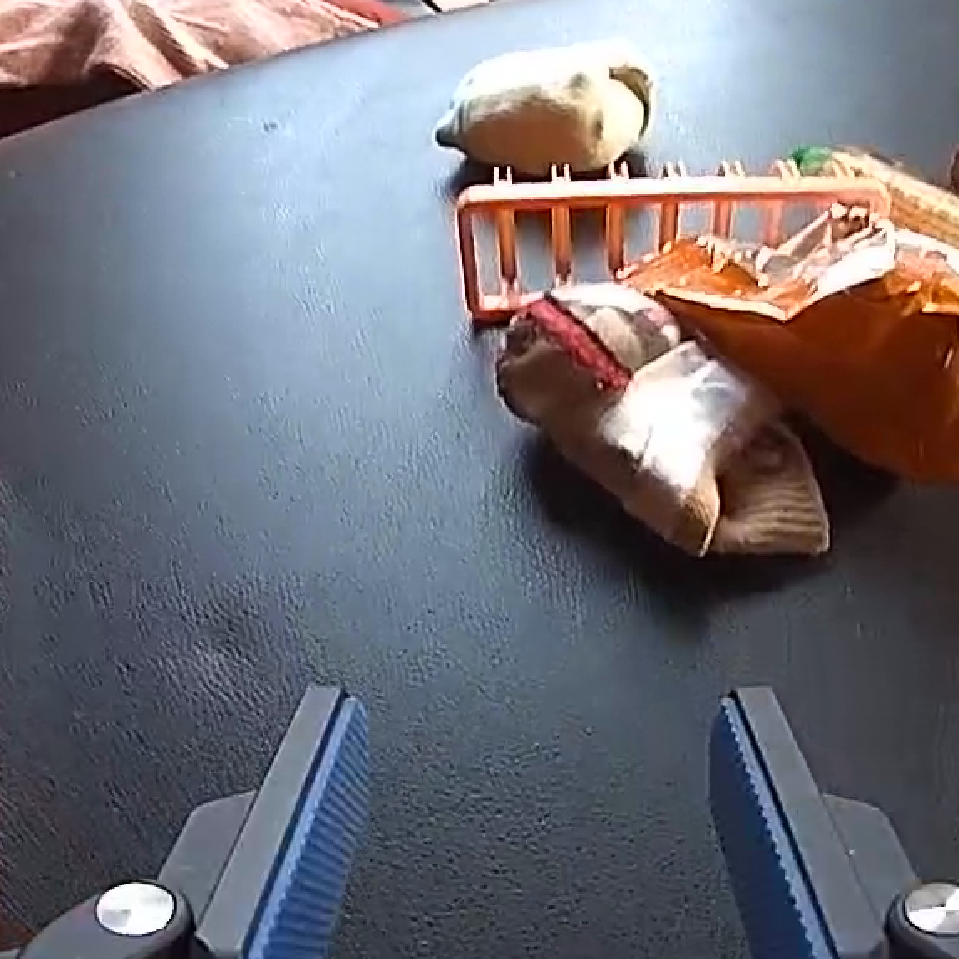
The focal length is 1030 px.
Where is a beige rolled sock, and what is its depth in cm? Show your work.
Pixel: (558, 107)
Endpoints: (443, 118), (655, 105)
Size in the image = √((655 - 443)² + (118 - 105)²) = 212 px
Actual size ≈ 8.3 cm
Distance = focal length · actual size / size in the image = 1030 · 8.3 / 212 = 40.3 cm
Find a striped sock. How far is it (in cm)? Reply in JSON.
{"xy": [660, 424], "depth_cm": 26.6}
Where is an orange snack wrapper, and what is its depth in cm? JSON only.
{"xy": [861, 340], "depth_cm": 26.4}
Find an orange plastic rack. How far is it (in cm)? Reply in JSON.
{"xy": [623, 243], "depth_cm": 33.4}
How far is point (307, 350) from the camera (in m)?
0.336
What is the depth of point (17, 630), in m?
0.265
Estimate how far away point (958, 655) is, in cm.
25.0
